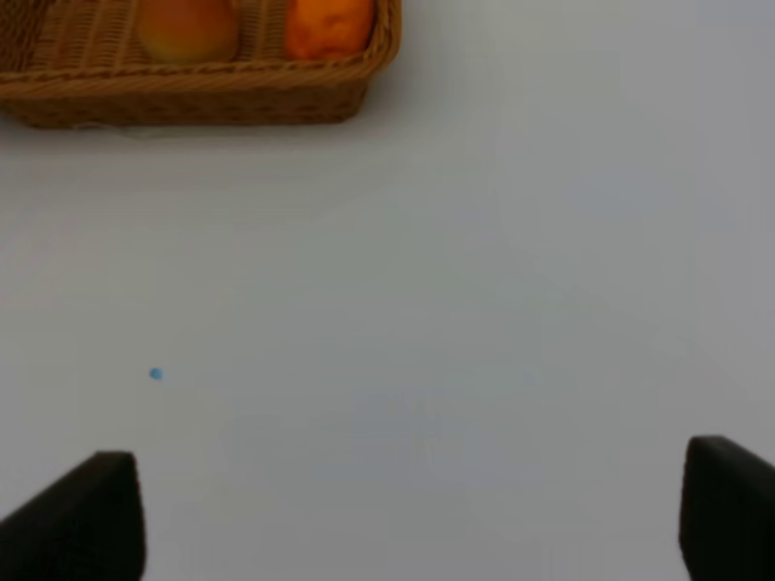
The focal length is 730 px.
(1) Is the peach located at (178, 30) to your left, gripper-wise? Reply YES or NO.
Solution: YES
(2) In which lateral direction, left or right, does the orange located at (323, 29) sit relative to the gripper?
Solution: left
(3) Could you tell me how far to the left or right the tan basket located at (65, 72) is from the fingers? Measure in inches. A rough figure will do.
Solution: left: 7 in
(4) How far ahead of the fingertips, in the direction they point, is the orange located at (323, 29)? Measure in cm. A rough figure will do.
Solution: approx. 37 cm
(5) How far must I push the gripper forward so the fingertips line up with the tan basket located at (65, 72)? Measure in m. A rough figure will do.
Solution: approx. 0.35 m
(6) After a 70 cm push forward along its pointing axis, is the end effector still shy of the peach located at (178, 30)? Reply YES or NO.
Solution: NO
